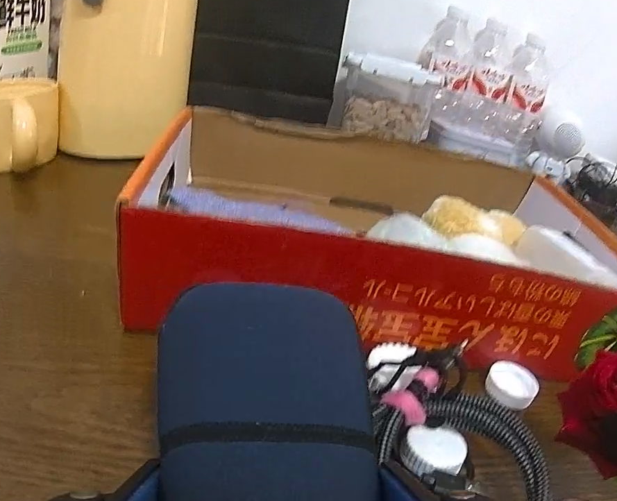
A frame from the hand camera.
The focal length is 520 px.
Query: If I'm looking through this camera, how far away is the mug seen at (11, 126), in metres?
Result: 0.406 metres, roughly.
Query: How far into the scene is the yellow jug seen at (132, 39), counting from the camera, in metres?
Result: 0.446 metres, roughly.
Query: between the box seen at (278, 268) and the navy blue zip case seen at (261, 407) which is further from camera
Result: The more distant is the box.
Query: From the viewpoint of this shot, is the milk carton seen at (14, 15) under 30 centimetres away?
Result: Nope
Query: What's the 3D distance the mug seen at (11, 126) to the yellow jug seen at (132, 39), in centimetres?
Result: The distance is about 13.8 centimetres.
